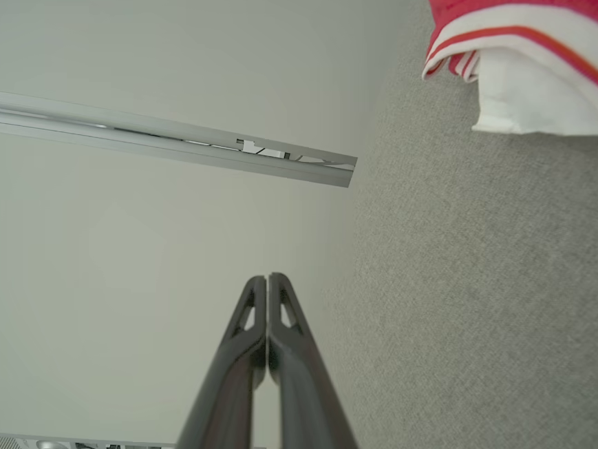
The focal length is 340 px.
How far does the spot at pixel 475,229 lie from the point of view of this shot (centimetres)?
19 centimetres
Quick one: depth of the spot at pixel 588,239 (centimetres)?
14 centimetres
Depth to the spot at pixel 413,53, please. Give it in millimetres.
302 millimetres
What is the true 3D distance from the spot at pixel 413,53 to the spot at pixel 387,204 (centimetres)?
13 centimetres
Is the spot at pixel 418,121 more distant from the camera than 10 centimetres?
yes
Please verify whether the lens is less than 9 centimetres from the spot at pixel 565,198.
no
